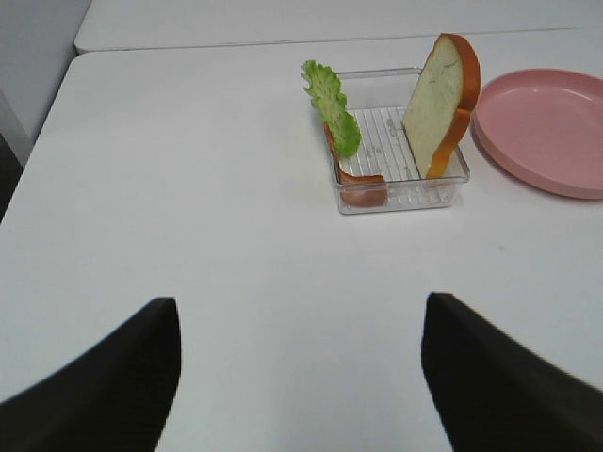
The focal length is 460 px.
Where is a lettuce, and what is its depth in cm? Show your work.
Position in the image: (330, 101)
Edge pixels: (310, 60), (354, 152)
Span in pixels = √((354 - 310)² + (152 - 60)²) = 102 px
Actual span ≈ 11.6 cm
Depth = focal length · actual span / span in pixels = 460 · 11.6 / 102 = 52.3 cm
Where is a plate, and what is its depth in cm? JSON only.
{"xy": [537, 117], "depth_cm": 58.1}
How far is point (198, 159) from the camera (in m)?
0.541
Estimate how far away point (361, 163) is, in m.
0.538
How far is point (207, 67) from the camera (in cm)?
66.3
